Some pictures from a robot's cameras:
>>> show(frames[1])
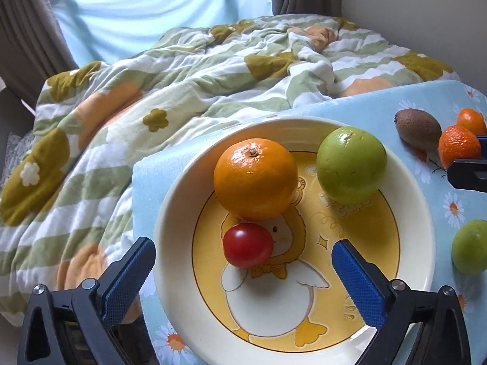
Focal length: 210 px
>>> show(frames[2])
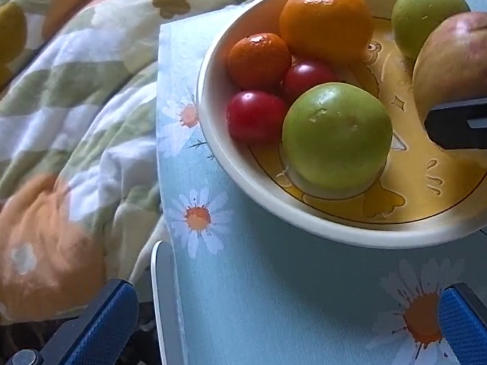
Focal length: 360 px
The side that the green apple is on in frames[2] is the right.
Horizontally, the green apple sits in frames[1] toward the right.
